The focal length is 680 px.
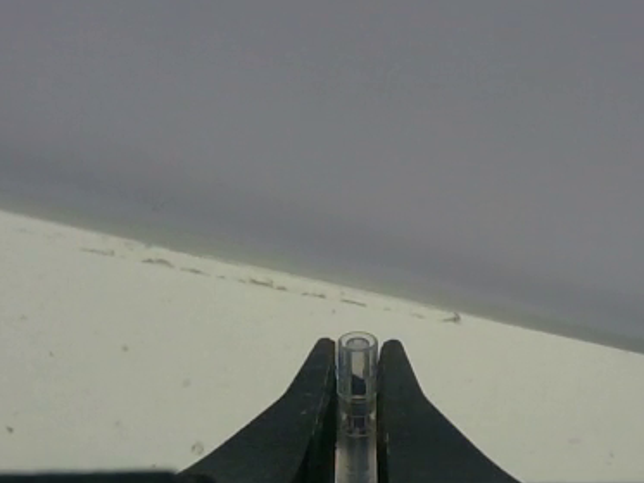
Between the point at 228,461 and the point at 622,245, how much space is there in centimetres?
52.7

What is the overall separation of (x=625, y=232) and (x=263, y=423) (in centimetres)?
50.3

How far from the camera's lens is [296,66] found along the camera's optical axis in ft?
1.457

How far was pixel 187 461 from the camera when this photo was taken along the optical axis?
38.1 centimetres

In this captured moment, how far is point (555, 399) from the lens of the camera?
1.640 feet

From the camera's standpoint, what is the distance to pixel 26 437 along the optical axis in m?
0.366

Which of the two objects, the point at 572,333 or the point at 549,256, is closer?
the point at 549,256

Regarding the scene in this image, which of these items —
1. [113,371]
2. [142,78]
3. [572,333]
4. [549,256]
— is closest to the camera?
[113,371]

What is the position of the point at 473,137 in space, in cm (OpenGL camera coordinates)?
(10.9, 7.4, -47.6)

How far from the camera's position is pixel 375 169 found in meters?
0.494

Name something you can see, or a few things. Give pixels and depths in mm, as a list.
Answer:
- held pen (358, 449): 129 mm

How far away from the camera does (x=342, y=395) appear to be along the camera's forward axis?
0.131 metres

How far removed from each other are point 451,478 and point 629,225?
0.510 metres

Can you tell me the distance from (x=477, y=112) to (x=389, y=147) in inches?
2.60

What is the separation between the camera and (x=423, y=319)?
52.7cm

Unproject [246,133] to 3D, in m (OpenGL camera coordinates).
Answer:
(-0.051, 0.074, -0.477)

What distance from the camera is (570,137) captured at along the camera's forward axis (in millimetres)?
475

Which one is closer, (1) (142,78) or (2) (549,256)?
(1) (142,78)
